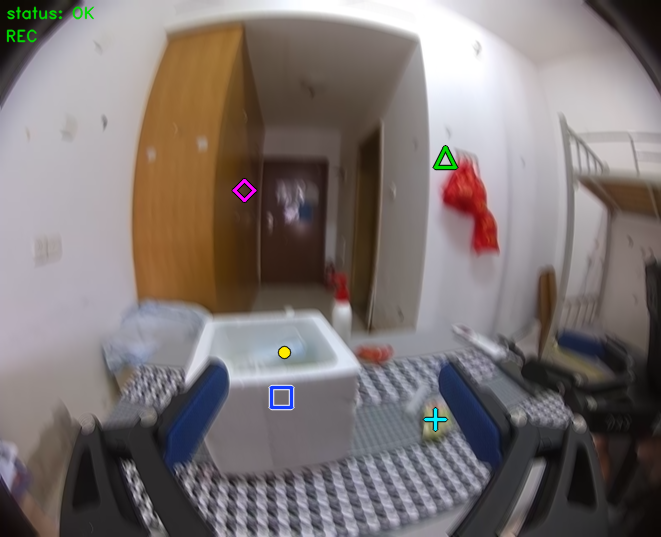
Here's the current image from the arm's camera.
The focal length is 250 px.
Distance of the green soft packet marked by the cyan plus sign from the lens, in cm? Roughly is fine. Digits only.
33
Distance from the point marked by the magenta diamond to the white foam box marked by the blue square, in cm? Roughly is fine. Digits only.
250
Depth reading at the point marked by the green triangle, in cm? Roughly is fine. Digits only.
135
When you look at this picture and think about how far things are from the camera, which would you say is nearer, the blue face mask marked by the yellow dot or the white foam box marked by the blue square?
white foam box
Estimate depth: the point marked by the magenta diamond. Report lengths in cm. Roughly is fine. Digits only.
232
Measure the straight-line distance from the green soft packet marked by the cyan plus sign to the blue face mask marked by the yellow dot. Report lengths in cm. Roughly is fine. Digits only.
25
